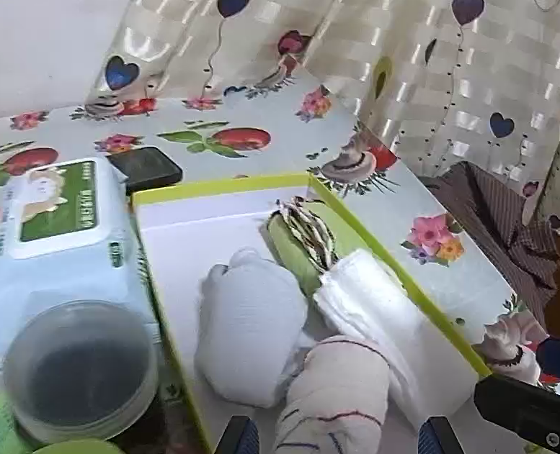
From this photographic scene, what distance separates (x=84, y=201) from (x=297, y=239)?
0.140m

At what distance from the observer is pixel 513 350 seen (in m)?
0.272

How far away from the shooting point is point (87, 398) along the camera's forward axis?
6.16 inches

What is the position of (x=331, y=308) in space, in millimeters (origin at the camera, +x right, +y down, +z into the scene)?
(27, 42, 228)

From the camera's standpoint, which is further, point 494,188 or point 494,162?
point 494,162

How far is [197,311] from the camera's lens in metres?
0.271

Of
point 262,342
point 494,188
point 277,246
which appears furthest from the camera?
point 494,188

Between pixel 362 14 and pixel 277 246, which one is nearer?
pixel 277 246

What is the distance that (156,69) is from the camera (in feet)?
1.809

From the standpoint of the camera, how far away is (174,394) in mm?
220

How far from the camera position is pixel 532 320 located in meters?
0.281

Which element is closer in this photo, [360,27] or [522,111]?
[360,27]

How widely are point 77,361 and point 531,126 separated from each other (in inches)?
31.62

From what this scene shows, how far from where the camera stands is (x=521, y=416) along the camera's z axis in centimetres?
12.3

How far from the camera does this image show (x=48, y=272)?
207mm

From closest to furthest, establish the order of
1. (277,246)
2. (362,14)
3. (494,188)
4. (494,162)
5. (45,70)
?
(277,246) → (45,70) → (362,14) → (494,188) → (494,162)

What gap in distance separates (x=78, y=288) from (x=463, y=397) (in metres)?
0.211

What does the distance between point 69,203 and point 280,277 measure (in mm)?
134

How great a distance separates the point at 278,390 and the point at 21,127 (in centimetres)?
50.9

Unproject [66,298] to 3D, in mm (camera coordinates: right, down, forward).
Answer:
(-109, 31, 206)

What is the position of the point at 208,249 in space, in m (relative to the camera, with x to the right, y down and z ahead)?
(-0.053, 0.015, 0.325)

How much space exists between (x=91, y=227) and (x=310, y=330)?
5.52 inches

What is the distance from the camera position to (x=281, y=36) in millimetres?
571
